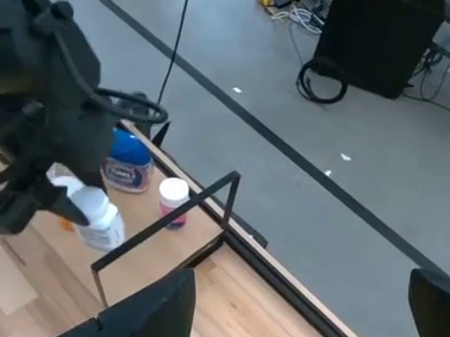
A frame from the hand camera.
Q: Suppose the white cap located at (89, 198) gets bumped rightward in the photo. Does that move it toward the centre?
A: Yes
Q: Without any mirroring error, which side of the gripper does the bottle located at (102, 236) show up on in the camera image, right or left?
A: Left
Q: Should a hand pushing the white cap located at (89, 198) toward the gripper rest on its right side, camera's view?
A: No
